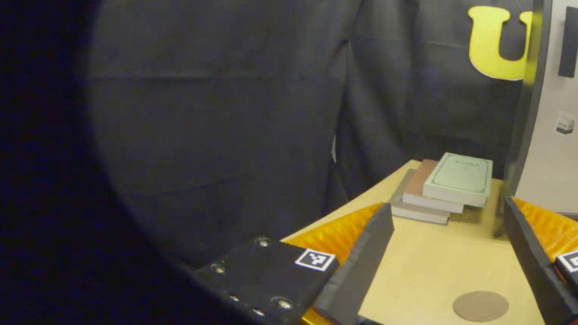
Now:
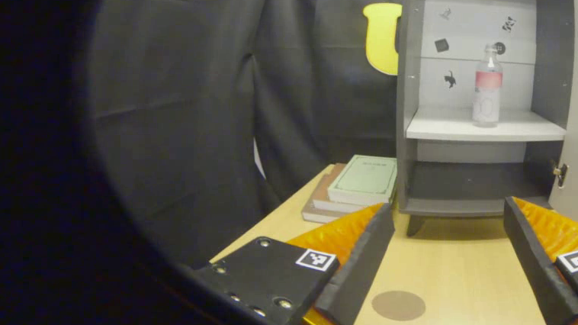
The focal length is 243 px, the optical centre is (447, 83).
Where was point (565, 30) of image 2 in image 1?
out of view
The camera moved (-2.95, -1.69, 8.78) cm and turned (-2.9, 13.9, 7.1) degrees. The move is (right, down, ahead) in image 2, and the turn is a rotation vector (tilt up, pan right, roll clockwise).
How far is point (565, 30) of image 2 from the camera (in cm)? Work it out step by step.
Match in image 1: out of view, so can't triangulate
Estimated depth ≈ 52.8 cm
